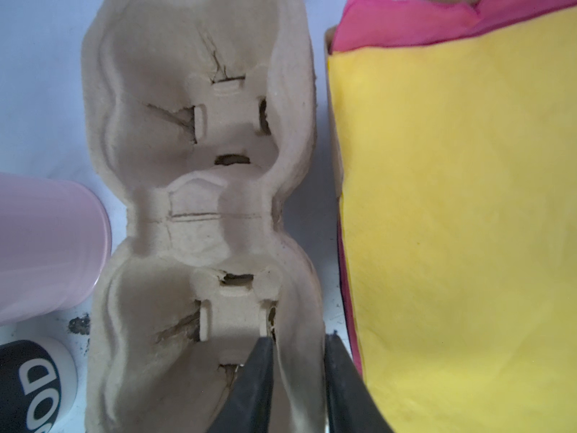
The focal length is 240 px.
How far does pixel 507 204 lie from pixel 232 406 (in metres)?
0.119

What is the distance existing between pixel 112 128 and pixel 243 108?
6.1cm

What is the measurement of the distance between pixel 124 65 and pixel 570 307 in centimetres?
20.4

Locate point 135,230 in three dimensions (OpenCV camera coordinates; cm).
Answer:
(-6.0, 0.5, 9.8)

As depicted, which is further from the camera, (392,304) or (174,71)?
(174,71)

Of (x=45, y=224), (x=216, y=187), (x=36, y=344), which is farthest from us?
(x=36, y=344)

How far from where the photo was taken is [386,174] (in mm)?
102

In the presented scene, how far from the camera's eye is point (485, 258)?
9.7 centimetres

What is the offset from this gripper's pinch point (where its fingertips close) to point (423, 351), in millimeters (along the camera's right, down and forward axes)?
(54, 5, 5)

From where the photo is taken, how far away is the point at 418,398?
3.91 inches

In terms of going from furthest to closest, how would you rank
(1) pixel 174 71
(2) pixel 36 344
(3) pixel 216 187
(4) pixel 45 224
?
(2) pixel 36 344
(4) pixel 45 224
(1) pixel 174 71
(3) pixel 216 187

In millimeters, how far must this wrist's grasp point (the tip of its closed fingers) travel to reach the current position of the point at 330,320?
62

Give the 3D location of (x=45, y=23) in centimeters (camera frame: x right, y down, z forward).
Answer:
(-20.7, -15.4, 20.8)

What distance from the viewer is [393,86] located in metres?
0.100

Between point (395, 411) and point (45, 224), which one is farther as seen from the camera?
point (45, 224)

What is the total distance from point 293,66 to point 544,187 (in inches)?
4.28

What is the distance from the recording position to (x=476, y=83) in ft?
0.318

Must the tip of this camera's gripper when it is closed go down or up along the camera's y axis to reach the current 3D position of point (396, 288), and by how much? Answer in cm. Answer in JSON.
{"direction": "up", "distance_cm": 1.9}

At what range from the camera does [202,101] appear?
135 millimetres

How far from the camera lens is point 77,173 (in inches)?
7.63

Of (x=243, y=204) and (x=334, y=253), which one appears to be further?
(x=334, y=253)

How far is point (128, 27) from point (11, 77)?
8.23 inches

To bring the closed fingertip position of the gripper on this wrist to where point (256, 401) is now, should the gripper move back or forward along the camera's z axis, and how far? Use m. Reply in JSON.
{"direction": "back", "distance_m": 0.030}

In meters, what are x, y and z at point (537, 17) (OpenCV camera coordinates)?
(0.101, -0.075, 0.092)

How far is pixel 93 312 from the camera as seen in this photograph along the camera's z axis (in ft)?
0.320

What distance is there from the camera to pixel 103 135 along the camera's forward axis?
102mm

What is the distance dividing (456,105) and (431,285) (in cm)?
7.2
